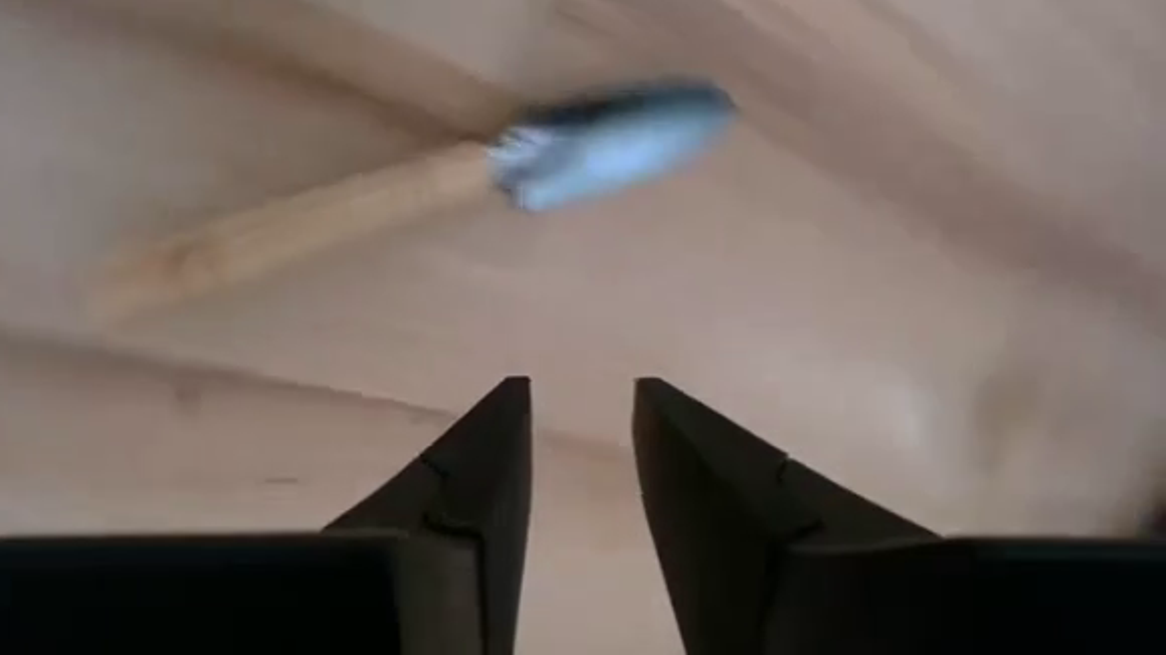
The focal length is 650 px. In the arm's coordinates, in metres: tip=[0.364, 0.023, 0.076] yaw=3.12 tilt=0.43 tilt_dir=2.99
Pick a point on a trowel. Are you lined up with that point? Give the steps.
Trowel: at (423, 183)
Where the gripper would land: (437, 260)
Offset right in the image ≈ -0.007 m
Offset up in the image ≈ 0.025 m
Image right, in the arm's axes = (cos(yaw), sin(yaw)) = (cos(3.12), sin(3.12)) = (-1.000, 0.022)
Image up, in the arm's axes = (-sin(yaw), cos(yaw)) = (-0.022, -1.000)
Move = offset right · image right + offset up · image up = -0.007 · (-1.000, 0.022) + 0.025 · (-0.022, -1.000) = (0.006, -0.025) m
Goal = tip + move = (0.364, 0.023) + (0.006, -0.025) = (0.370, -0.002) m
Distance to move = √(0.006² + (-0.025)²) = 0.026 m
Lined up (within 0.02 m)? 0.026 ≥ 0.02, so no
